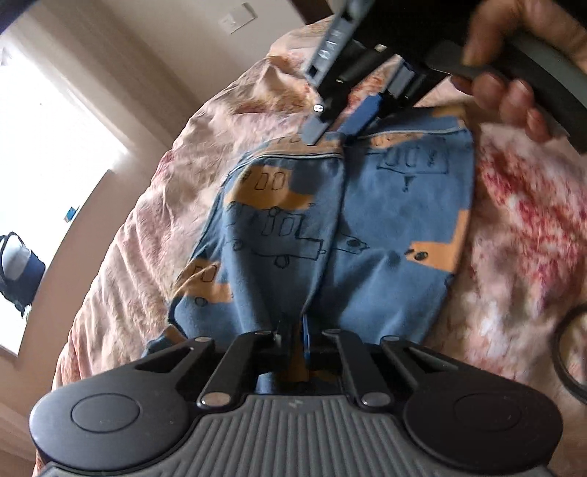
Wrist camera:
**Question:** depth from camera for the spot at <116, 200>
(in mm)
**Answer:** 1246 millimetres

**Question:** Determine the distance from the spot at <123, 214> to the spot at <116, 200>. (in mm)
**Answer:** 86 millimetres

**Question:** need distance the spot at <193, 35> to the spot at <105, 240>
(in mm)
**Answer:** 1158 millimetres

